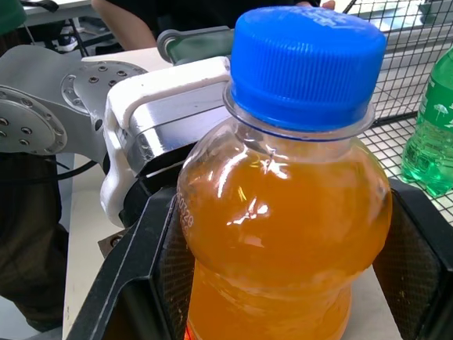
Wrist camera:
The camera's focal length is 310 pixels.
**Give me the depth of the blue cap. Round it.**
Around 5 centimetres

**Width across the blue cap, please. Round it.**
Around 3 centimetres

